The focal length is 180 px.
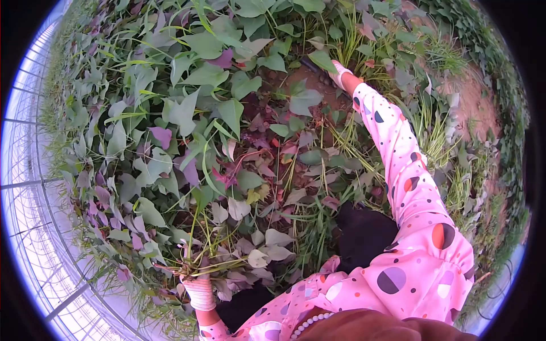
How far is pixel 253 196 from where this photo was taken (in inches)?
17.93

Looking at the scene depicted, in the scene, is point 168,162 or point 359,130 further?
point 359,130

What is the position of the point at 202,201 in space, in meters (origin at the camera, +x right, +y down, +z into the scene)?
(-0.178, 0.087, 0.436)

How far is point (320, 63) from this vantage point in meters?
0.382

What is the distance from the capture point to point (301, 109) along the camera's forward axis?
353mm

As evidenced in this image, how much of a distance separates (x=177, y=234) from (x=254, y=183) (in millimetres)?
293

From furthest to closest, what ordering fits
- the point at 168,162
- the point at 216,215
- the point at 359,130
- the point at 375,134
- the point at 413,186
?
the point at 216,215, the point at 359,130, the point at 168,162, the point at 375,134, the point at 413,186

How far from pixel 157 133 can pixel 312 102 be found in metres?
0.366

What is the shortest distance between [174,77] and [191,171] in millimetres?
241

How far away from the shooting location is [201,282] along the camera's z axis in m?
0.287

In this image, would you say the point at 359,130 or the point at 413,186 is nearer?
the point at 413,186

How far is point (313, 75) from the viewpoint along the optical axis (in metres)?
0.513

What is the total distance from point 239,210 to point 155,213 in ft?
0.838

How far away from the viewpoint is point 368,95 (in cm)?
32.6

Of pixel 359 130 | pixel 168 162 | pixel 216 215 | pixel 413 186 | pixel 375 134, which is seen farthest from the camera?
pixel 216 215

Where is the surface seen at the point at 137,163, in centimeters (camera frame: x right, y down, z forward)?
(-36.3, -1.5, 38.1)

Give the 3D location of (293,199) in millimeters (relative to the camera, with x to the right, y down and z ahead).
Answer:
(80, 102, 568)

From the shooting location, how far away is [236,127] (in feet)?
1.247

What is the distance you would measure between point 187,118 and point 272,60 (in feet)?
0.764

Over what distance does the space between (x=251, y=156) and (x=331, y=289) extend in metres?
0.356

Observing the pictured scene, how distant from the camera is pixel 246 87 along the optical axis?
35.2 cm

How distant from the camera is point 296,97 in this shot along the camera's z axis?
347 mm
